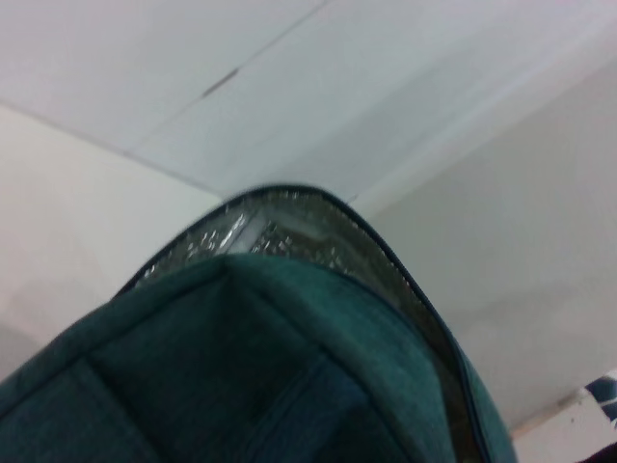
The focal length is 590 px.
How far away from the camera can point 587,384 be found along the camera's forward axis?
1.416 m

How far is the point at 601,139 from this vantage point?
1361mm

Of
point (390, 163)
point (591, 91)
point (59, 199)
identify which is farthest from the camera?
point (591, 91)

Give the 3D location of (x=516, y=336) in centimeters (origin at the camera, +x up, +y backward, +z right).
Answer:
(-24.5, -142.0, 51.2)

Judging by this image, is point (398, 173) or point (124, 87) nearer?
point (124, 87)

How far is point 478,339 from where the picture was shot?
1426 millimetres

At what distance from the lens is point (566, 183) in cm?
137.9

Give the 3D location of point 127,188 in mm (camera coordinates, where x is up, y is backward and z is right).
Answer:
(44, -575, -170)

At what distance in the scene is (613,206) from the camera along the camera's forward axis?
53.76 inches

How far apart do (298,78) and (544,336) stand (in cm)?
105.1

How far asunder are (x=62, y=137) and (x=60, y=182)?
0.065 m

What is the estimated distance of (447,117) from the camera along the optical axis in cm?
105.7

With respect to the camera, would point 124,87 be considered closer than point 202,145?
Yes

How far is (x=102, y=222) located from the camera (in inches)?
19.37

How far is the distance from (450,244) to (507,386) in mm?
370

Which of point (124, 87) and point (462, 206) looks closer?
point (124, 87)

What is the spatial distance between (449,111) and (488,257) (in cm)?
50.4

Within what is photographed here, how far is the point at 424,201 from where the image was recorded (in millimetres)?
1428

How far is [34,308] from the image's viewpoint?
1.158 feet

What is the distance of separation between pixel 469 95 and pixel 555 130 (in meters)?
0.487

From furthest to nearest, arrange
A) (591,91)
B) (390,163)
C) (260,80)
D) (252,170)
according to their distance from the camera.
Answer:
(591,91) → (390,163) → (252,170) → (260,80)

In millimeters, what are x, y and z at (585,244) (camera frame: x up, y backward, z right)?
(-25, -1382, 660)

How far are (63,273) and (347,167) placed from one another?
677 mm
